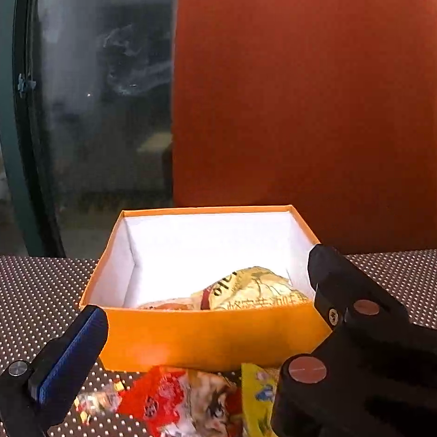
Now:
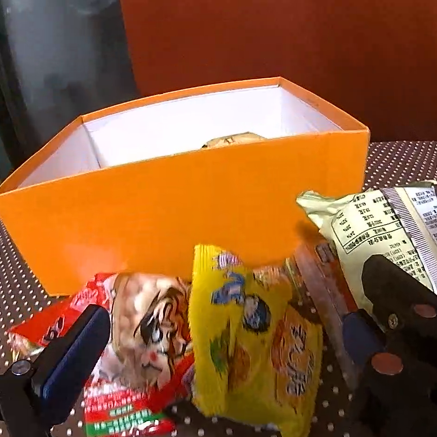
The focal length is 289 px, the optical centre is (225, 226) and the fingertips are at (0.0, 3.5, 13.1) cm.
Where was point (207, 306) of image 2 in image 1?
[253, 401]
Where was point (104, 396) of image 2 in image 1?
out of view
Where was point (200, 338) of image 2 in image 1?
[251, 419]
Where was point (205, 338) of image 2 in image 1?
[254, 418]
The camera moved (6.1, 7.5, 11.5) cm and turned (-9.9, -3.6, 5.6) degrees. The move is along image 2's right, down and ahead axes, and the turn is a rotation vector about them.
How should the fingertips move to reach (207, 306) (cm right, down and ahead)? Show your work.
Match in image 1: (253, 401)
Lens distortion: too large to triangulate
Estimated depth ≈ 12.7 cm
Right of the camera = (x - centre x) · depth / focal length = (207 - 225) · 12.7 / 289 = -0.8 cm
Down from the camera = (y - centre y) · depth / focal length = (306 - 226) · 12.7 / 289 = 3.5 cm
From the fingertips = (right, down, depth) - fingertips = (-0.8, 3.5, 12.7) - (0.0, 3.5, 13.1) = (-0.8, 0.0, -0.4) cm
If I closed now, would that point be between the fingertips? yes
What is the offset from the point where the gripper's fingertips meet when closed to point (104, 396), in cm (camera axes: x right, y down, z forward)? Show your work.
Match in image 1: out of view, so can't triangulate
Estimated depth ≈ 15.9 cm
Right of the camera ≈ -8.2 cm
Down from the camera ≈ 11.5 cm
From the fingertips = (right, down, depth) - fingertips = (-8.2, 11.5, 15.9) - (0.0, 3.5, 13.1) = (-8.2, 8.0, 2.8) cm
If I closed now, would that point be between the fingertips? no
